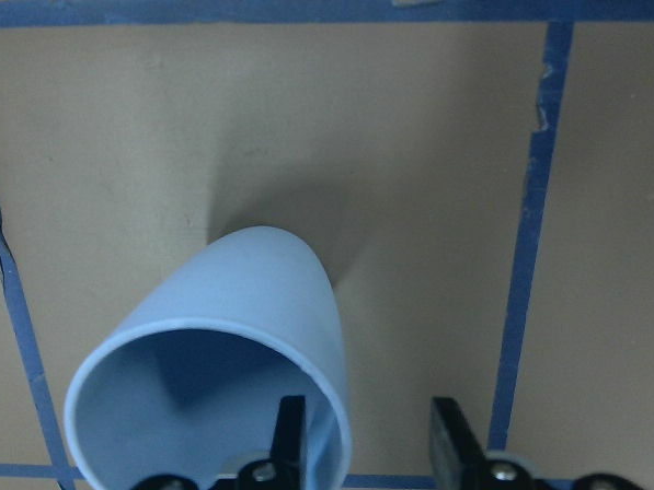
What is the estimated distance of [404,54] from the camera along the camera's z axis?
0.651 ft

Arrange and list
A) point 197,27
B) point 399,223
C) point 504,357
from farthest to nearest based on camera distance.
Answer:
point 504,357
point 399,223
point 197,27

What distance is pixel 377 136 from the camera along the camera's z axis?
21.0 cm

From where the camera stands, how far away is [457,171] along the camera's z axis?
0.705ft

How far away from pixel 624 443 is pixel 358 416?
0.14 m

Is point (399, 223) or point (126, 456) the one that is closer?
point (126, 456)

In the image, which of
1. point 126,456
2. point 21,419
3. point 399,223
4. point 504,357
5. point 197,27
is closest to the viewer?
point 126,456

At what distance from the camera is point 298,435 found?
0.432 ft

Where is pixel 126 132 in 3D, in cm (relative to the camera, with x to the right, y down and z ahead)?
(-8.4, -4.7, 21.4)

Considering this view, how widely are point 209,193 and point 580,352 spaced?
0.625 feet

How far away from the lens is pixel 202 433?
0.19 metres

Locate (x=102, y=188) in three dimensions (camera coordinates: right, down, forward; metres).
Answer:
(-0.099, -0.025, 0.223)

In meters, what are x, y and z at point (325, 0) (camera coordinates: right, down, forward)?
(0.000, -0.093, 0.192)

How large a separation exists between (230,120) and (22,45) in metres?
0.09

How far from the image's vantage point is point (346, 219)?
22.4 cm

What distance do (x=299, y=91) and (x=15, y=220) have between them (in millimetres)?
142

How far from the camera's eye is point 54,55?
0.20m

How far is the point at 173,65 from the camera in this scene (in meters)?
0.20

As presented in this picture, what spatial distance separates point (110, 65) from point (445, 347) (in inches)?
7.65

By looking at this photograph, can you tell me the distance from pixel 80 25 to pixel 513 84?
0.17m

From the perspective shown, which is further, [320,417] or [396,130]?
[396,130]

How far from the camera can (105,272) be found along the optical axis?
239 millimetres

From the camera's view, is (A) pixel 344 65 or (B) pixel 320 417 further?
(A) pixel 344 65
